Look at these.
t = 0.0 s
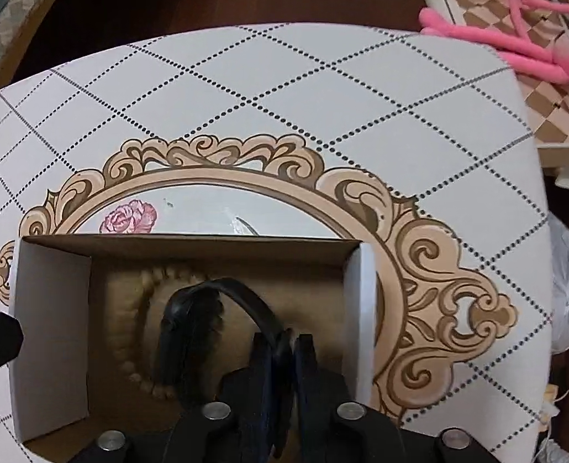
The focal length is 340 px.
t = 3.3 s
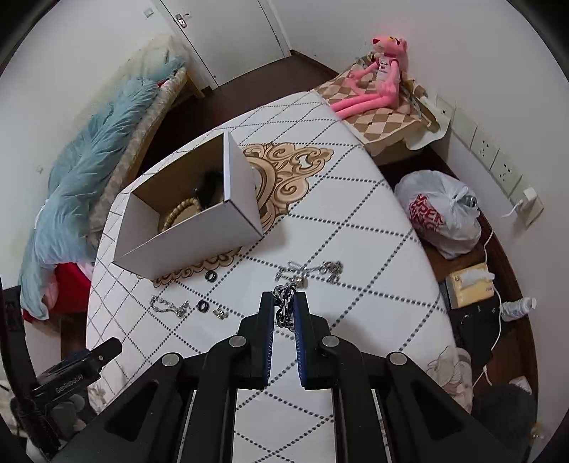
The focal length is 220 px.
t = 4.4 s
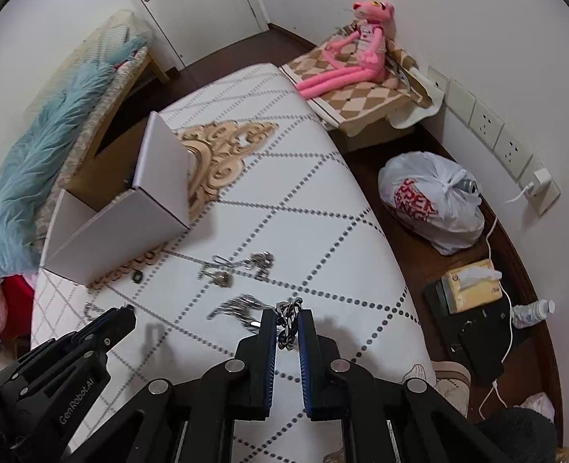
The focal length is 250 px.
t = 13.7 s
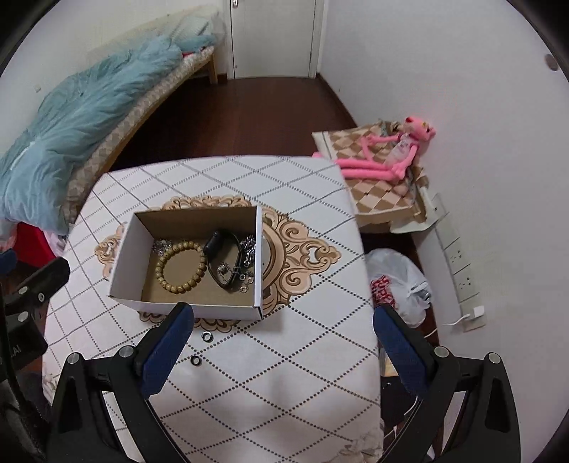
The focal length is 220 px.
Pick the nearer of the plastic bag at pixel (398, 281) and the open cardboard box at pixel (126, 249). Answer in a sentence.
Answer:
Between the plastic bag at pixel (398, 281) and the open cardboard box at pixel (126, 249), the one closer to the camera is the open cardboard box.
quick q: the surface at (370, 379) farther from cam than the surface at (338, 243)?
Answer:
nope
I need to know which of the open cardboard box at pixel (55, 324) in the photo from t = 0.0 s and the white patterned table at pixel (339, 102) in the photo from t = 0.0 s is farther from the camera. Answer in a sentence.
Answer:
In terms of distance to the camera, between the open cardboard box at pixel (55, 324) in the photo from t = 0.0 s and the white patterned table at pixel (339, 102) in the photo from t = 0.0 s the larger belongs to the white patterned table.
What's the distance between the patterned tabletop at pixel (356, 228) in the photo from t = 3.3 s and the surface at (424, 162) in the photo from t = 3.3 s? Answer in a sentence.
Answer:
Going straight from the patterned tabletop at pixel (356, 228) in the photo from t = 3.3 s to the surface at (424, 162) in the photo from t = 3.3 s covers 0.660 m.
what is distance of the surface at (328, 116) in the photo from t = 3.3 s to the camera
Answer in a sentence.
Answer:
The range from the camera to the surface at (328, 116) in the photo from t = 3.3 s is 0.291 m.
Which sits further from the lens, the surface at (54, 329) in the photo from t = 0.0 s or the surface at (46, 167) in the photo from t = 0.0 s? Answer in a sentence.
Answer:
Between the surface at (54, 329) in the photo from t = 0.0 s and the surface at (46, 167) in the photo from t = 0.0 s, the one that lies farther from the camera is the surface at (46, 167) in the photo from t = 0.0 s.
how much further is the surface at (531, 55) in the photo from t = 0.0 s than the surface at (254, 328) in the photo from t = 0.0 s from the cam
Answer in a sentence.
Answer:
Behind the surface at (254, 328) in the photo from t = 0.0 s, at a greater camera distance, sits the surface at (531, 55) in the photo from t = 0.0 s, by 0.254 m.
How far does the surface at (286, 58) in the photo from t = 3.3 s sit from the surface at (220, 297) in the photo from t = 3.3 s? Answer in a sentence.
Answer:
The 3D distance between the surface at (220, 297) in the photo from t = 3.3 s and the surface at (286, 58) in the photo from t = 3.3 s comes to 2.515 m.
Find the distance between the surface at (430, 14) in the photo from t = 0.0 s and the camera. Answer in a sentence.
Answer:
The surface at (430, 14) in the photo from t = 0.0 s sits 0.469 m from the camera.
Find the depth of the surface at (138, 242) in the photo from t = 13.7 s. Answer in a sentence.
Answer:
The photo places the surface at (138, 242) in the photo from t = 13.7 s at a depth of 0.253 m.
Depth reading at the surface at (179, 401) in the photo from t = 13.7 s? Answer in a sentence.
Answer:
The z-distance from the camera to the surface at (179, 401) in the photo from t = 13.7 s is 0.192 m.
